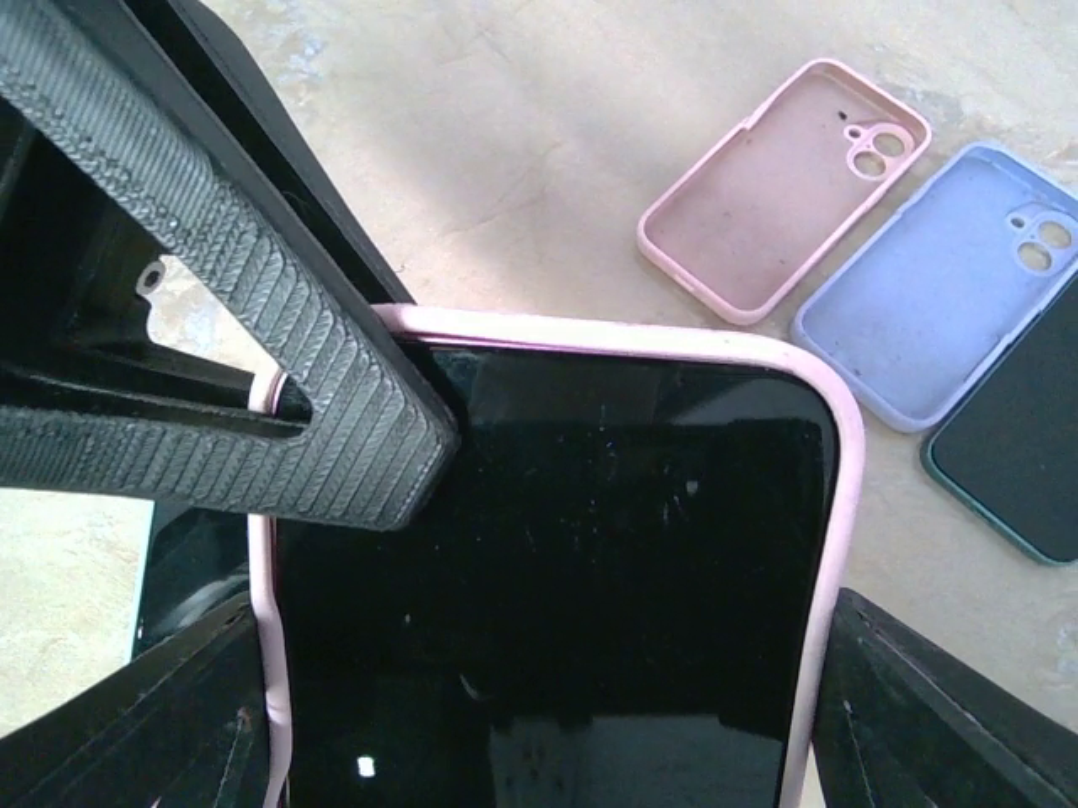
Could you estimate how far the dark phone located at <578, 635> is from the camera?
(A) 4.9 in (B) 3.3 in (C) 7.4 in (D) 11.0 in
B
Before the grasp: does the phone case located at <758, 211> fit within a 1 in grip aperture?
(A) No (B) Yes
A
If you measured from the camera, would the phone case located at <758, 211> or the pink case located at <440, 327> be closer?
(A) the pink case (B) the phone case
A
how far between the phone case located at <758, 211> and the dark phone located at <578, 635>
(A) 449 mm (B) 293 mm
B
